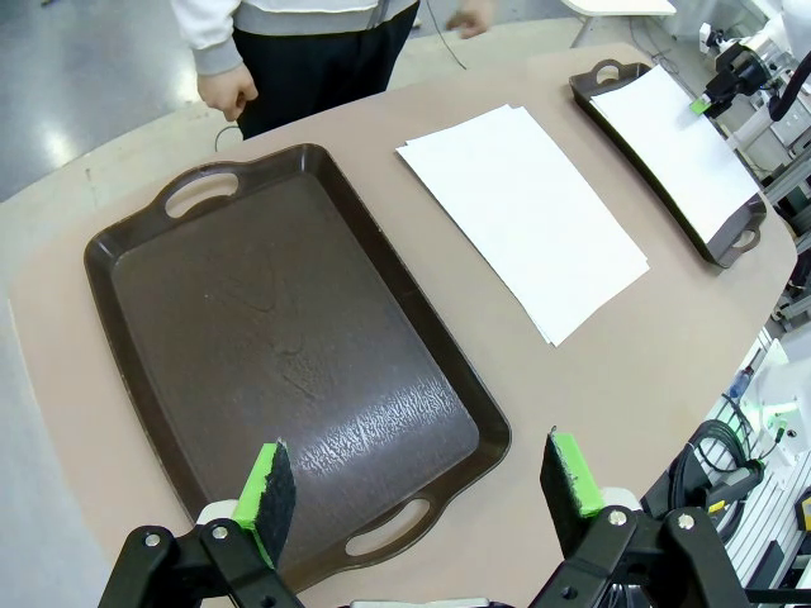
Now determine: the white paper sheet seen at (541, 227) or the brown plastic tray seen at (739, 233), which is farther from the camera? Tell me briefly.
That would be the brown plastic tray.

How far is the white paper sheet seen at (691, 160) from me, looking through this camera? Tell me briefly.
Roughly 26.5 in from the viewpoint.

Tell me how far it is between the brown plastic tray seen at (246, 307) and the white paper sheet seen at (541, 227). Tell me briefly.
Around 13.9 in, point to point.

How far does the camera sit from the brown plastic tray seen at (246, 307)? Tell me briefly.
It's 16.6 in away.

